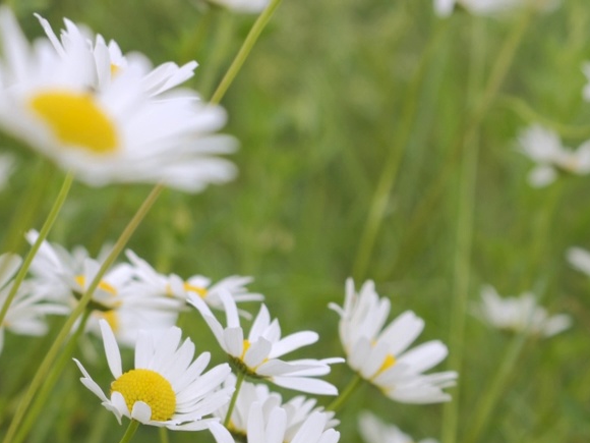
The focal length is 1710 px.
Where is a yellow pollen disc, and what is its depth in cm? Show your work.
Location: (75, 120)
Edges: (34, 96), (118, 145)
Apparent span = sqrt((118 - 34)**2 + (145 - 96)**2) = 97 px
Real span ~ 1.4 cm
Distance = focal length * real span / apparent span = 1710 * 1.4 / 97 = 24.7 cm
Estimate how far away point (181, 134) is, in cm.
25.2
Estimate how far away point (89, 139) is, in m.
0.247
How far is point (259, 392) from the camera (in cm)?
32.4
